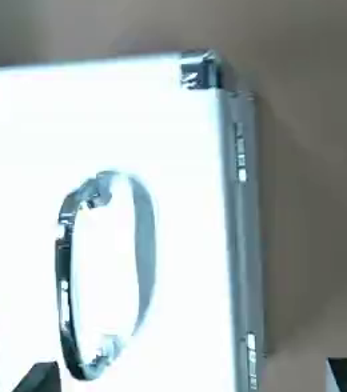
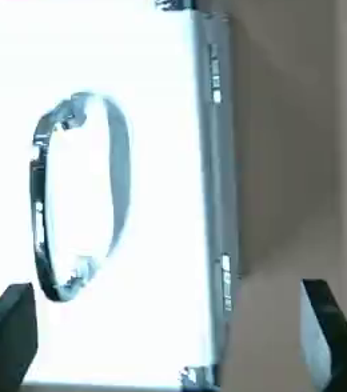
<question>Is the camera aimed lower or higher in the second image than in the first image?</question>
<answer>Lower.</answer>
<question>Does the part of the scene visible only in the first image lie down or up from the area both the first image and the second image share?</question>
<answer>Up.</answer>
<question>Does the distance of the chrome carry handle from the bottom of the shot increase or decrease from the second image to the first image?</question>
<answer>Decrease.</answer>
